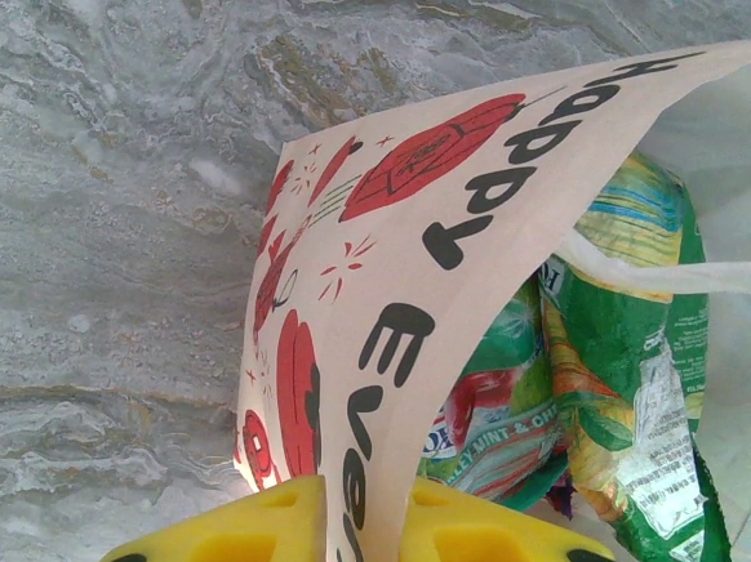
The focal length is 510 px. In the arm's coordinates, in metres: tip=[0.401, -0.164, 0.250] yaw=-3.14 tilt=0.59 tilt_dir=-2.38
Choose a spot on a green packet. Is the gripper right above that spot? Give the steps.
Green packet: at (629, 374)
Spot straight below the gripper: (351, 500)
Offset right in the picture ≈ 0.097 m
Offset up in the picture ≈ 0.014 m
Picture right, in the arm's axes = (cos(yaw), sin(yaw)) = (cos(-3.14), sin(-3.14)) = (-1.000, -0.002)
Picture up, in the arm's axes = (-sin(yaw), cos(yaw)) = (0.002, -1.000)
Move = offset right × picture right + offset up × picture up = 0.097 × (-1.000, -0.002) + 0.014 × (0.002, -1.000) = (-0.097, -0.014) m
Target = tip + move = (0.401, -0.164) + (-0.097, -0.014) = (0.304, -0.178) m
Distance to move = √((-0.097)² + (-0.014)²) = 0.098 m
Lined up (within 0.02 m)? 0.098 ≥ 0.02, so no
